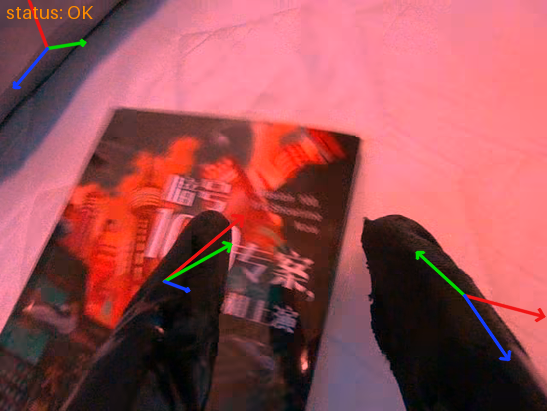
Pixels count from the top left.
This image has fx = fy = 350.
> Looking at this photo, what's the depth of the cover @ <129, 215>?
17.3 centimeters
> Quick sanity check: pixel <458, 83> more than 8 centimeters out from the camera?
yes
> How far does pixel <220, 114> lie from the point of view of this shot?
18.5 centimeters
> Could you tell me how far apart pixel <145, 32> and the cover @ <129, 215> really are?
12.4 centimeters
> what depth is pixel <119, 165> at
18.6 centimeters
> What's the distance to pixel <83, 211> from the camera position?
18.1 centimeters
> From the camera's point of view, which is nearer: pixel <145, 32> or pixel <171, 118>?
pixel <171, 118>
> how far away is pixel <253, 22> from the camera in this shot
20.6 centimeters
